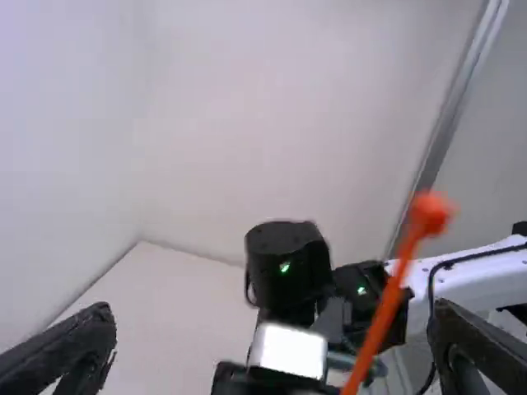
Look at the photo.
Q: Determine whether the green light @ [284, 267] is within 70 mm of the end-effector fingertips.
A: no
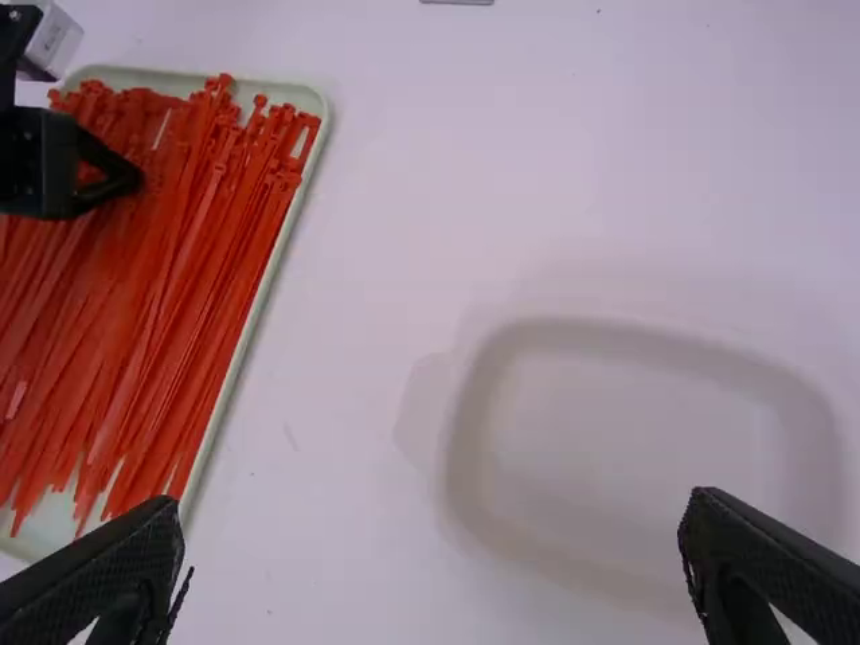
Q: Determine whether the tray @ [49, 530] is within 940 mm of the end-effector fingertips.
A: yes
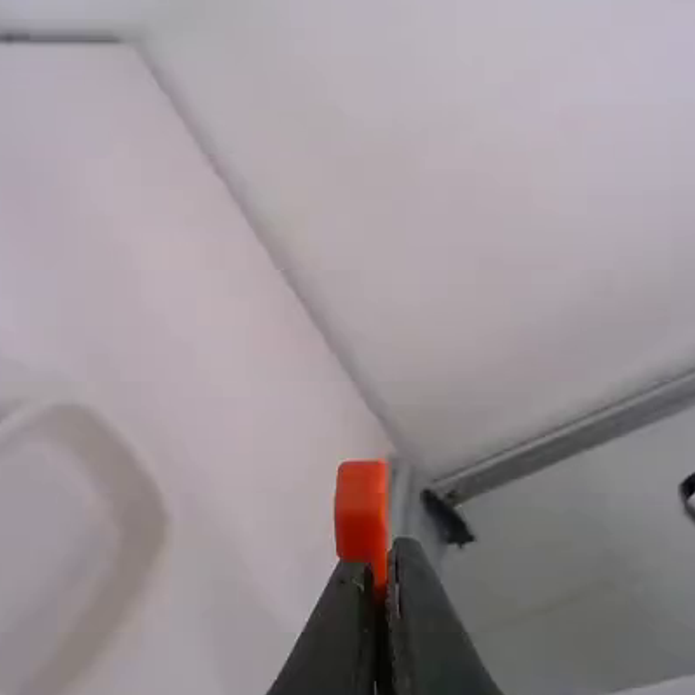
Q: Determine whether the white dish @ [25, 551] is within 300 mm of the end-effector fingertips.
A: no
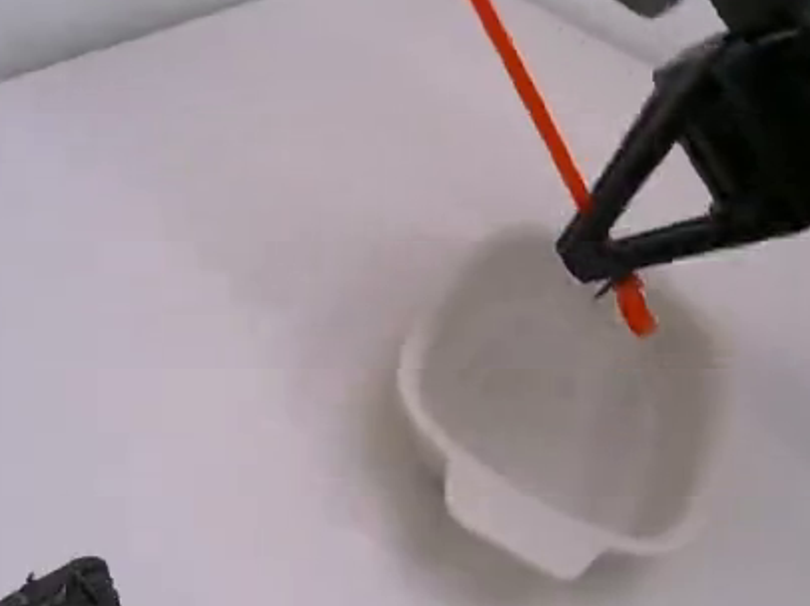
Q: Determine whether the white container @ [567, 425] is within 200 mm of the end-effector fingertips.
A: no
